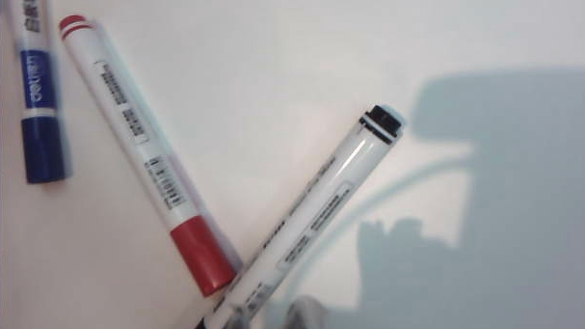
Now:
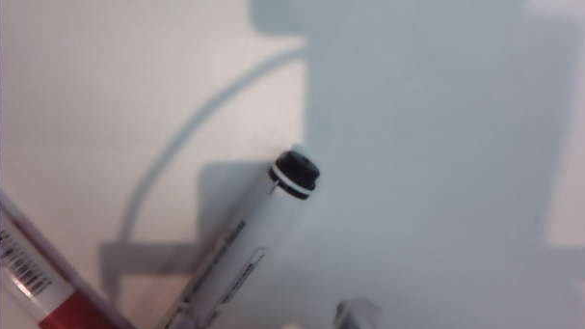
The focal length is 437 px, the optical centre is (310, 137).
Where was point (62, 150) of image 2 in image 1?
[208, 106]
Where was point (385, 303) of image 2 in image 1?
[460, 265]
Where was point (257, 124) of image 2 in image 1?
[355, 91]
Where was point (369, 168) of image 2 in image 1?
[449, 132]
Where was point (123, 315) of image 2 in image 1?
[231, 245]
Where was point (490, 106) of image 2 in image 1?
[567, 80]
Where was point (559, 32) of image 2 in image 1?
out of view
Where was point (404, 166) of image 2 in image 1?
[482, 132]
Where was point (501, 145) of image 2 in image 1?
[579, 116]
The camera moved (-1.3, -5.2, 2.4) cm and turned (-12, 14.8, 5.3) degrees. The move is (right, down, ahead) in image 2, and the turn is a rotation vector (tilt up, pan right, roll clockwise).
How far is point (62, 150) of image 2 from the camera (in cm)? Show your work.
In image 1: (208, 106)
Lens distortion: small
Without the rotation = (208, 106) rotated by (12, -14.8, -5.3) degrees = (64, 19)
Disparity in y = 19 - 150 = -131 px
Pixels from centre = 19 - 137 = -118 px
Depth = (focal length × move down - pixels from centre × move ahead) / disparity = (437 × (-5.2) - (-118) × 2.4) / (-131) = (-2272.4 - (-283.2)) / (-131) = -1989.2 / (-131) = 15.2 cm
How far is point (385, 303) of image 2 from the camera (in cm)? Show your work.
In image 1: (460, 265)
Lens distortion: small
Without the rotation = (460, 265) rotated by (12, -14.8, -5.3) degrees = (345, 158)
Disparity in y = 158 - 303 = -145 px
Pixels from centre = 158 - 137 = 21 px
Depth = (focal length × move down - pixels from centre × move ahead) / disparity = (437 × (-5.2) - 21 × 2.4) / (-145) = (-2272.4 - 50.4) / (-145) = -2322.8 / (-145) = 16.0 cm
